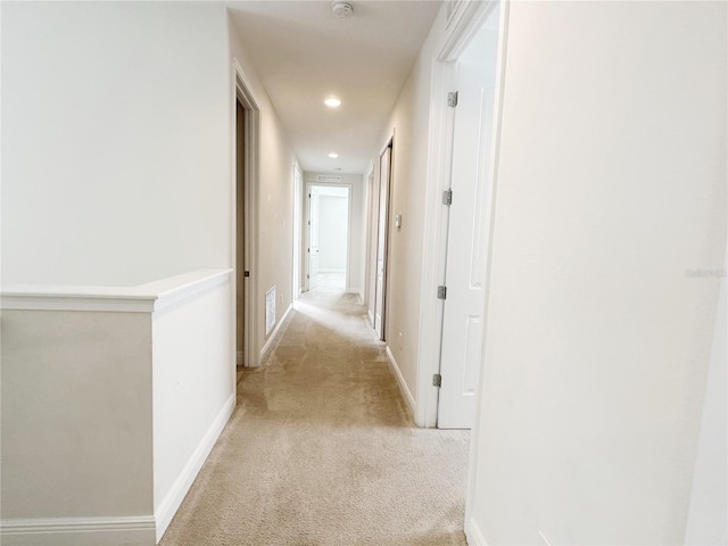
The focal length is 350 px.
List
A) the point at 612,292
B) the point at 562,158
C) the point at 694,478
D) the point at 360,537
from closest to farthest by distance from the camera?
the point at 694,478, the point at 612,292, the point at 562,158, the point at 360,537

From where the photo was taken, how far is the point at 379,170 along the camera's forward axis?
4.70 m

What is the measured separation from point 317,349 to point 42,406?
8.45 feet

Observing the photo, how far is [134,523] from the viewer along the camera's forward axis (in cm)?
134

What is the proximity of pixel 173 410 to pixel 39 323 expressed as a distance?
0.59 m

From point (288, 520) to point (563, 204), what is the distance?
1.59 m

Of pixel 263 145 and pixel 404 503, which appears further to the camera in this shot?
pixel 263 145

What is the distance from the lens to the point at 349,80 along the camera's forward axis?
2906mm

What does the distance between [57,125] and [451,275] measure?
97.2 inches

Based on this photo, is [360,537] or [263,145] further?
[263,145]

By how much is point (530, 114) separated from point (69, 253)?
250 cm

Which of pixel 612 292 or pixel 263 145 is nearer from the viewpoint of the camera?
pixel 612 292

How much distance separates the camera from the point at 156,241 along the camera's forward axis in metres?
2.10

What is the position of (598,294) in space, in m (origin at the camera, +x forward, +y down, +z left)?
(0.75, 0.05, -0.50)

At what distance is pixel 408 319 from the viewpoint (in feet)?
8.51

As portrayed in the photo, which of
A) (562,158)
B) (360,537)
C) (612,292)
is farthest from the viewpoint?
(360,537)

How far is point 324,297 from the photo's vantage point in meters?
6.89

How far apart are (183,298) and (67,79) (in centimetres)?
160

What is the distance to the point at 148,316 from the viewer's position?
1.28 meters

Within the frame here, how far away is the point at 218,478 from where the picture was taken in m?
1.71

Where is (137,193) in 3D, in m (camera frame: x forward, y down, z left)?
(2.07, -0.47, 1.35)

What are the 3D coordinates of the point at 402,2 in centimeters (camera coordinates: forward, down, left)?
(191, -148, -21)

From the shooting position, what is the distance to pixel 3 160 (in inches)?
79.8
